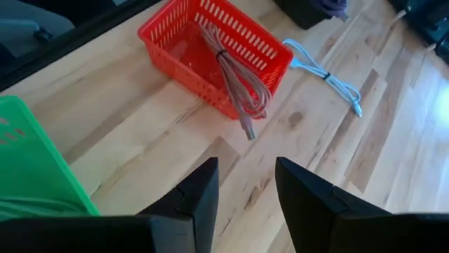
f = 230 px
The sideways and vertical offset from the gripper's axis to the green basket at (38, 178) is 179 mm left and 56 mm down.
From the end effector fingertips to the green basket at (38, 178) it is 202 mm.
